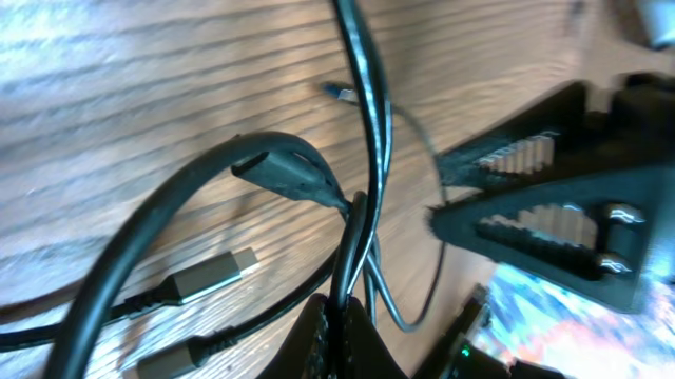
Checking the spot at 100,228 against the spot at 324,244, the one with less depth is the spot at 100,228.
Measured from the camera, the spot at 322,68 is 6.0 inches away.
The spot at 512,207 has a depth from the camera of 5.0 inches.
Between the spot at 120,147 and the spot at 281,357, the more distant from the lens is the spot at 120,147.
